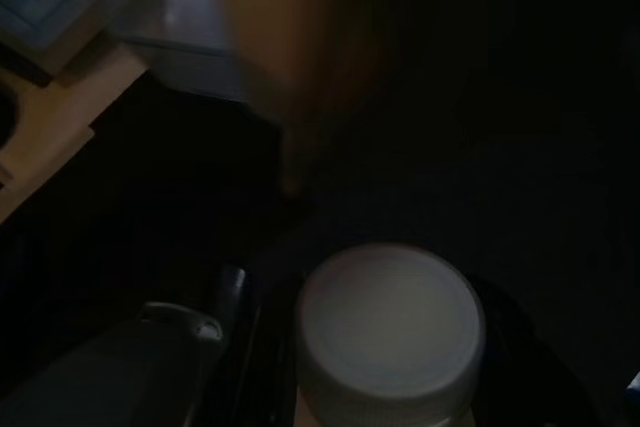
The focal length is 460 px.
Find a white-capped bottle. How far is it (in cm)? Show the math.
Location: (388, 338)
Edge pixels: (298, 351), (483, 351)
Span in the image = 483 - 298 = 185 px
Real span ≈ 3.0 cm
Depth = focal length * real span / span in the image = 460 * 3.0 / 185 = 7.5 cm
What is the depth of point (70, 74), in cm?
50.5
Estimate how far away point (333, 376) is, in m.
0.07
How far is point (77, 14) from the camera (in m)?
0.43
